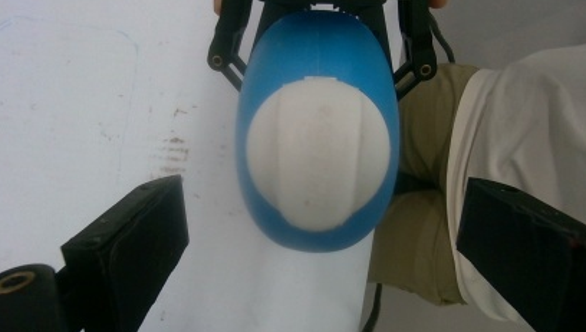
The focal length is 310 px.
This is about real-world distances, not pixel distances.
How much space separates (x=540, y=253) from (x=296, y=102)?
0.205ft

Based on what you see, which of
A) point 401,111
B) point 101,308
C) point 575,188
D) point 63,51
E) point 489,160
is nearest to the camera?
point 101,308

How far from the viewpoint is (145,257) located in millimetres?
74

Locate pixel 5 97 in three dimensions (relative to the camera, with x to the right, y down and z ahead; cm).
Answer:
(-33.6, -8.1, 36.0)

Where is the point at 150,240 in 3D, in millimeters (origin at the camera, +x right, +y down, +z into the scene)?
(-36, 19, 77)

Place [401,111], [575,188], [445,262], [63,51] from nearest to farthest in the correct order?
[575,188] → [63,51] → [445,262] → [401,111]

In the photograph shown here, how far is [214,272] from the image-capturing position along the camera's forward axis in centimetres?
35.3

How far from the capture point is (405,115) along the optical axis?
0.500 m

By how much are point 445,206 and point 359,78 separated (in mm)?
435

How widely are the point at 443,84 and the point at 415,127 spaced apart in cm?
7.5

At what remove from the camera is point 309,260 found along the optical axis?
1.163 ft

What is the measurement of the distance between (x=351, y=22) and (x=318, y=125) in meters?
0.056

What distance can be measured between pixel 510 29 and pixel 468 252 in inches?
49.33

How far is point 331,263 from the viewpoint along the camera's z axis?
1.164ft

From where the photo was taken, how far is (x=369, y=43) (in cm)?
10.3

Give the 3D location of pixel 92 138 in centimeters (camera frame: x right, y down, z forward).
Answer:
(-23.3, -3.2, 35.8)

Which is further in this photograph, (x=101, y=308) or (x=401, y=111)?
(x=401, y=111)

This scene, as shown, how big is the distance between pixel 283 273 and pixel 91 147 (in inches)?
10.48

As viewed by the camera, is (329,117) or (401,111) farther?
(401,111)

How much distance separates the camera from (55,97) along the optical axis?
360mm

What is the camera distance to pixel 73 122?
0.359 metres

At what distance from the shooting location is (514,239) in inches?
2.90

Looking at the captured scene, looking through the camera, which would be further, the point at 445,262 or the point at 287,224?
the point at 445,262
